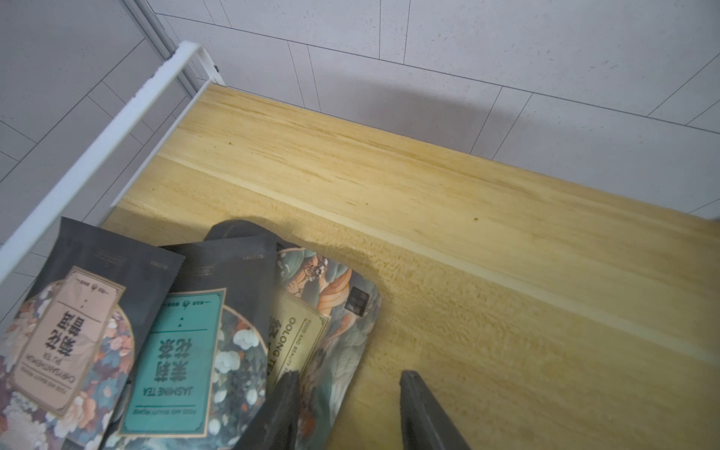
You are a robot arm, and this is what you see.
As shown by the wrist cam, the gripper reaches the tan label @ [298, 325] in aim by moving up.
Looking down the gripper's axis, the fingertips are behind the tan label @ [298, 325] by 1.5 cm.
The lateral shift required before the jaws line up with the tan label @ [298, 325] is 2.1 cm to the left.
